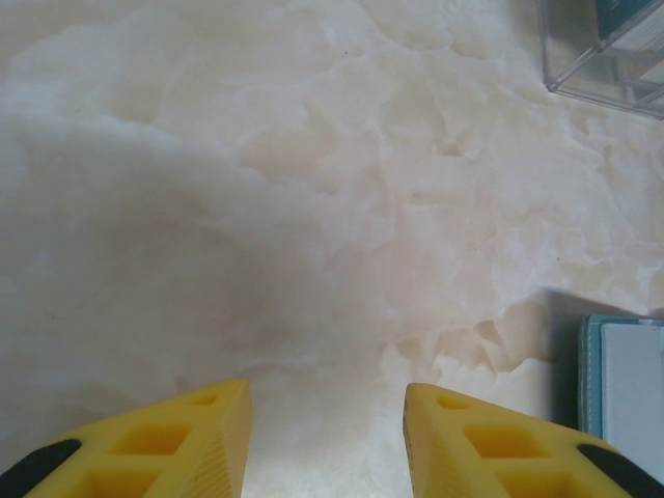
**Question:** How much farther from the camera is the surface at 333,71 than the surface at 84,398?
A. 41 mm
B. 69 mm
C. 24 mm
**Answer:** A.

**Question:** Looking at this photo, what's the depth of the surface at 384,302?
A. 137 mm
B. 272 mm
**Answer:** A.

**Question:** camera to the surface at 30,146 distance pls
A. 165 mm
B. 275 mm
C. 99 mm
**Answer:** C.

